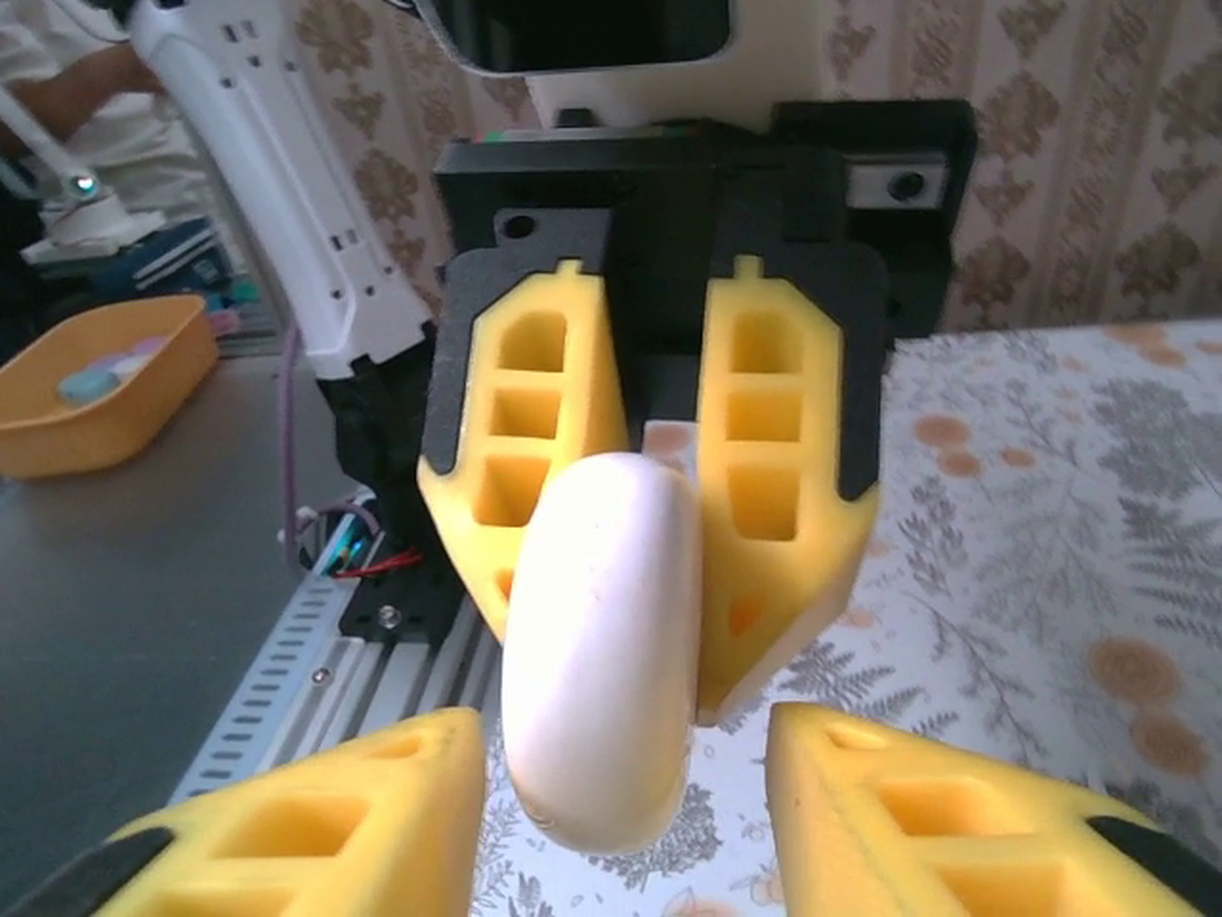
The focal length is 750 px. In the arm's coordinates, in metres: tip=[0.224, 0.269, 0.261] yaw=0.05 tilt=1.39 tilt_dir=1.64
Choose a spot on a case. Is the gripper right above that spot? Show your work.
Case: at (602, 650)
Going straight down, the gripper lands at: (626, 742)
Offset right in the image ~ 0.000 m
Offset up in the image ~ -0.003 m
Image right, in the arm's axes = (cos(yaw), sin(yaw)) = (cos(0.05), sin(0.05)) = (0.999, 0.050)
Image up, in the arm's axes = (-sin(yaw), cos(yaw)) = (-0.050, 0.999)
Move = offset right * image right + offset up * image up = 0.000 * (0.999, 0.050) + (-0.003) * (-0.050, 0.999) = (0.000, -0.003) m
Goal = tip + move = (0.224, 0.269) + (0.000, -0.003) = (0.224, 0.266) m
Distance to move = sqrt(0.000**2 + (-0.003)**2) = 0.003 m
Lined up (within 0.02 m)? 0.003 < 0.02, so yes
